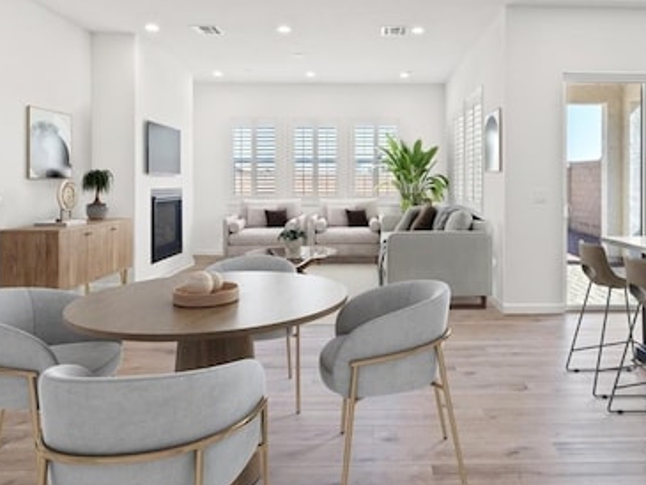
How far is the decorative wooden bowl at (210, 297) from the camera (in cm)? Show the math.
Edge pixels: (172, 299), (238, 292)
Real size: about 26.1 cm
Size in the image = sqrt((238 - 172)^2 + (299 - 292)^2) = 66 px
Focal length: about 550 px
Depth = focal length * real size / size in the image = 550 * 26.1 / 66 = 217.5 cm
